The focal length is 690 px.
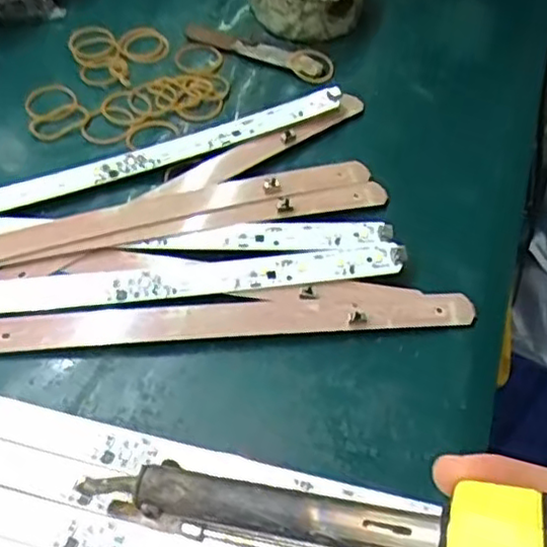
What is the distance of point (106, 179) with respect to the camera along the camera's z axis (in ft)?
1.303

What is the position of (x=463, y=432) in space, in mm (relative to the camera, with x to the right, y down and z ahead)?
(87, 73, 316)

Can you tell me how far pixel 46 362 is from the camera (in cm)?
33.3

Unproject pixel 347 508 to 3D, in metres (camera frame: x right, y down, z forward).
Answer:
(0.020, 0.063, 0.188)

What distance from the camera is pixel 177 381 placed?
0.330 meters

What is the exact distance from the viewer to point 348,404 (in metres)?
0.323

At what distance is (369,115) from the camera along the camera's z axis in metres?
0.447

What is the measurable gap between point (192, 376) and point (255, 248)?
76 mm

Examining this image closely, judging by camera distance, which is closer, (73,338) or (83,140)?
(73,338)

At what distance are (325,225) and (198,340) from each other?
92 mm

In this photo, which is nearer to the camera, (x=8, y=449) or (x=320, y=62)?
(x=8, y=449)

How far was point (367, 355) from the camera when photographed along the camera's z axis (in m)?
0.337

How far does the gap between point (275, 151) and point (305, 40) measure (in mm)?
125

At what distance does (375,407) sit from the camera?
0.322 meters

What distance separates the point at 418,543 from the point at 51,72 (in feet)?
1.295

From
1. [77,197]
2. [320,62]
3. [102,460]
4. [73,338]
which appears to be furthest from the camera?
[320,62]

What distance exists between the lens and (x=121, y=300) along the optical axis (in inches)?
13.80

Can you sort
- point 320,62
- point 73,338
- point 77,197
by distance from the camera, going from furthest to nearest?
point 320,62 → point 77,197 → point 73,338

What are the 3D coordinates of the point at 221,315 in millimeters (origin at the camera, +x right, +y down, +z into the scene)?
(-25, 20, 339)

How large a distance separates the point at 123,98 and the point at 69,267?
0.141 meters

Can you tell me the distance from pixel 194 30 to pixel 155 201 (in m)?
0.170

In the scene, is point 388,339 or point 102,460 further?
point 388,339

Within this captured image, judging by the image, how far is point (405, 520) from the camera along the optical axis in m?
0.183
